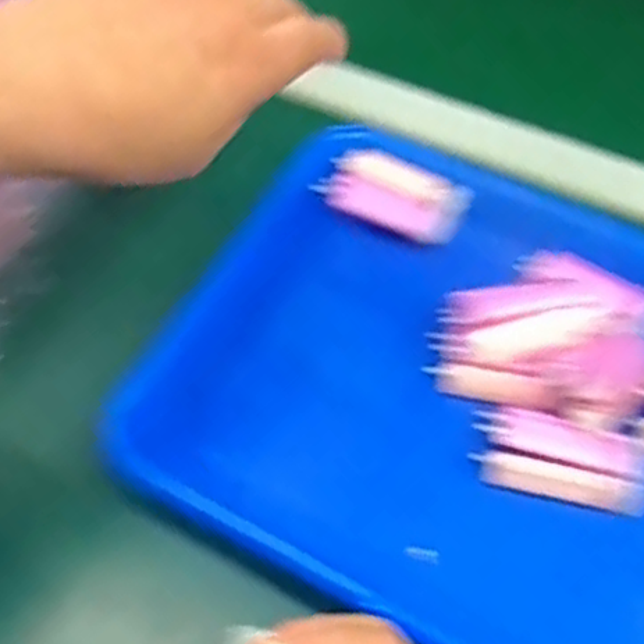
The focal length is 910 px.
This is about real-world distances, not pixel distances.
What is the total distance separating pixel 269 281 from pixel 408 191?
0.335 ft

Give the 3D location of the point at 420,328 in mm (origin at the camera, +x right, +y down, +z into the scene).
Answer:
(51, 3, 478)

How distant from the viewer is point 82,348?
1.705 ft

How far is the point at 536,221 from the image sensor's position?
509mm

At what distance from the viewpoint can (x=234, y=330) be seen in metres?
0.453

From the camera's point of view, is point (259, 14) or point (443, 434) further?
point (443, 434)

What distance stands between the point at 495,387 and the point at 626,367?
0.064 meters

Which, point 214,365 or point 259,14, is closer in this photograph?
point 259,14

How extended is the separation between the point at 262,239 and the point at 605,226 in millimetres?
187

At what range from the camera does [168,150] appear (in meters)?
0.318

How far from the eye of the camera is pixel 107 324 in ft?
1.755

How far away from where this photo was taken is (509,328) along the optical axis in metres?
0.453

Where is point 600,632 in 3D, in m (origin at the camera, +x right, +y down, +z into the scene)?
(0.116, 0.130, 0.396)

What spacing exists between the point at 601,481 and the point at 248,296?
7.41 inches

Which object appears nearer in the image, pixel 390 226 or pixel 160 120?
pixel 160 120

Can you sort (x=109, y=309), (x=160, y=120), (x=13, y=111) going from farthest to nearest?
(x=109, y=309), (x=160, y=120), (x=13, y=111)

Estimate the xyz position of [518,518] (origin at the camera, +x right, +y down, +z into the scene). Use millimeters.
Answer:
(89, 89, 426)

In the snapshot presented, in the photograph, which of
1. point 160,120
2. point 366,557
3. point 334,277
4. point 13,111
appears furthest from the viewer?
point 334,277

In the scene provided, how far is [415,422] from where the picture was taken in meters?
0.451

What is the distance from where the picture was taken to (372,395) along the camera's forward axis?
45.4 centimetres

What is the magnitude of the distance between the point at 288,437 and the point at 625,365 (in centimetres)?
16.6

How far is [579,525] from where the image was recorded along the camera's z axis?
42.2cm

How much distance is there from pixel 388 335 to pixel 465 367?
43 mm
